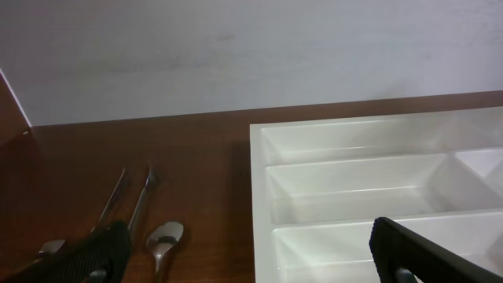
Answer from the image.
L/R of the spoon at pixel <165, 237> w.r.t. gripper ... left
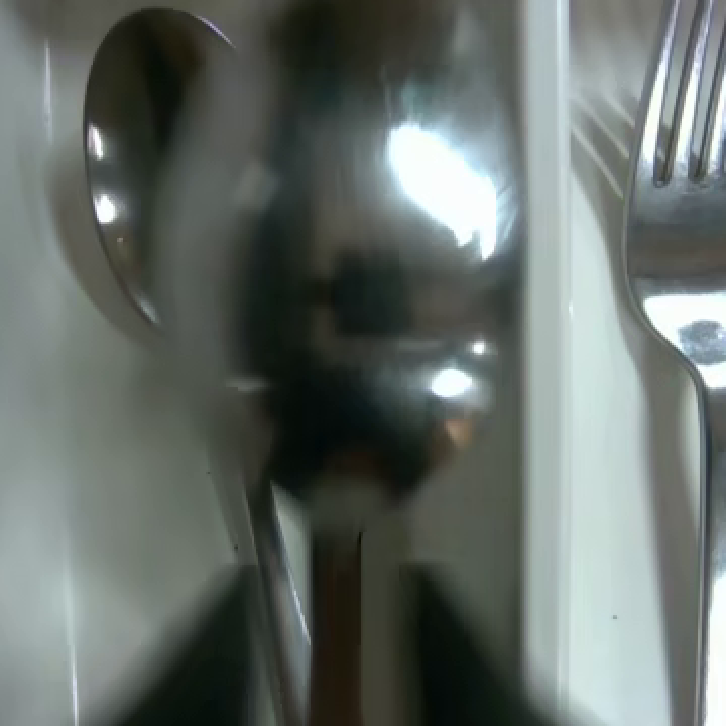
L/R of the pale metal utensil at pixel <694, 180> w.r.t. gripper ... right
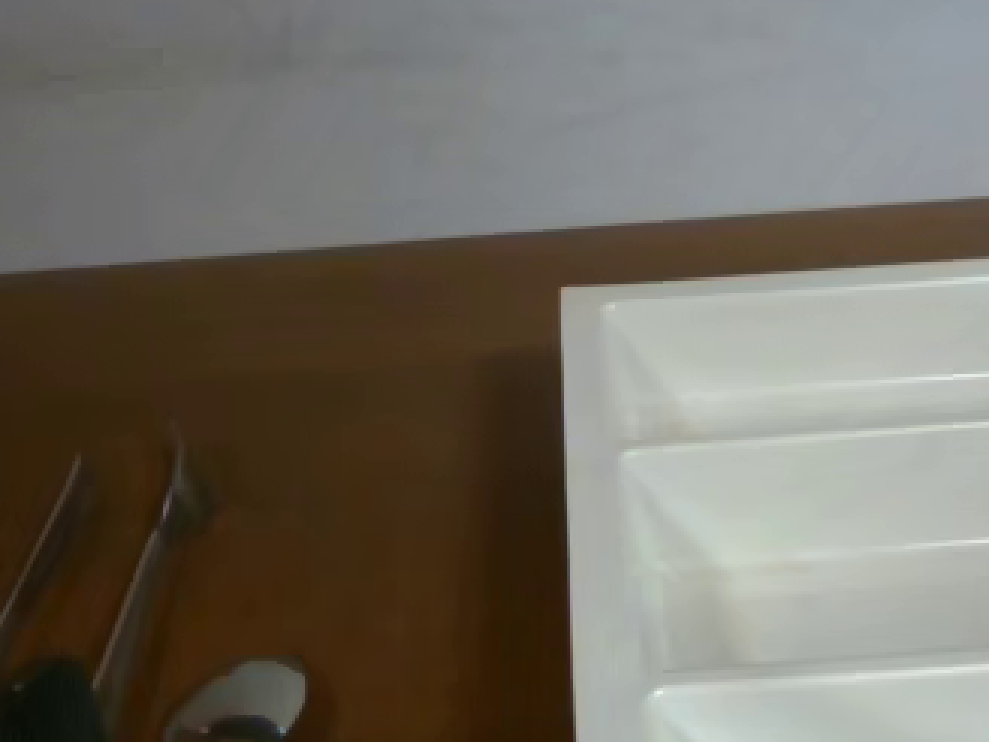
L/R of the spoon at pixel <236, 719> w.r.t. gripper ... left
